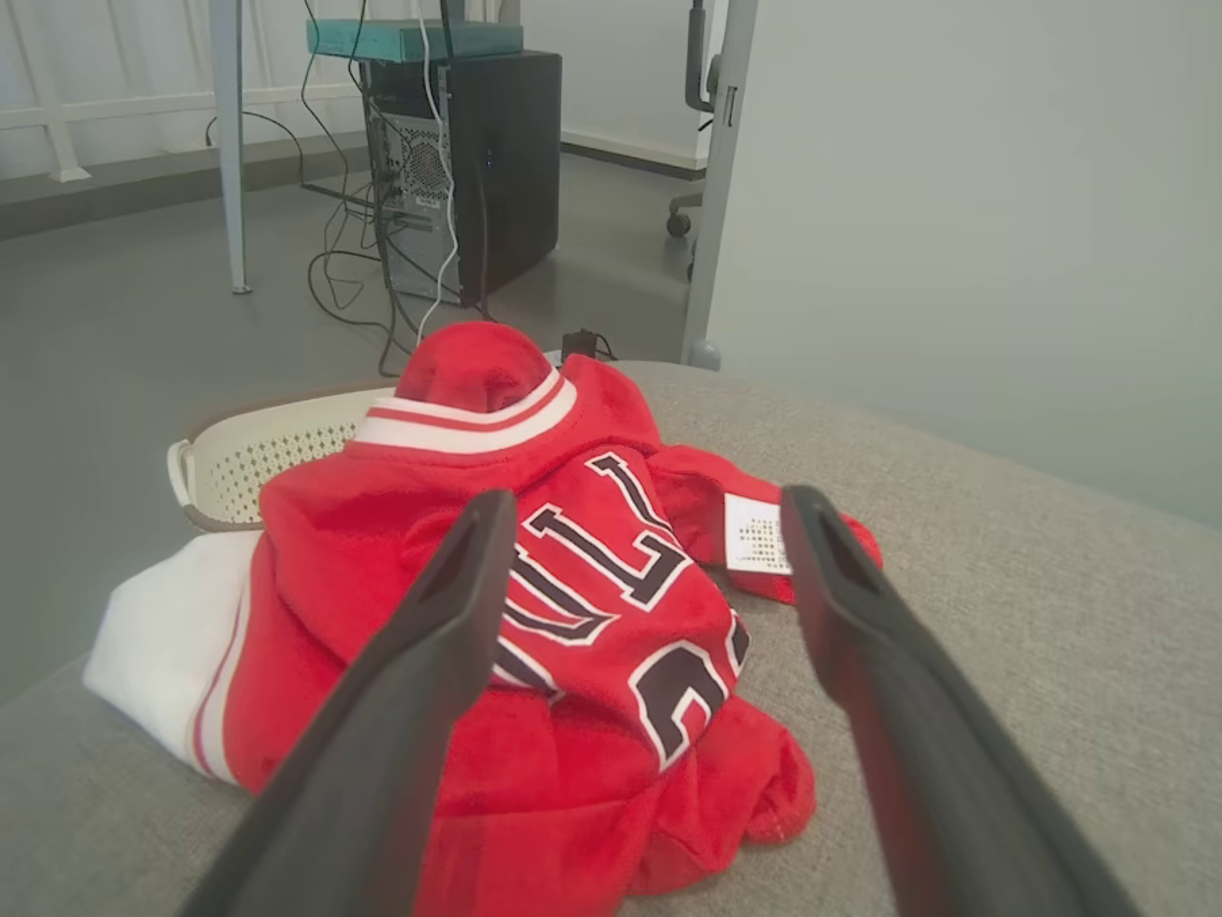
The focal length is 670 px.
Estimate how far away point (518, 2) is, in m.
2.853
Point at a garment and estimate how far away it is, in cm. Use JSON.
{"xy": [621, 770], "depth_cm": 16.3}
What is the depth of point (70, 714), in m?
0.211
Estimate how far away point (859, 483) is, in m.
0.328
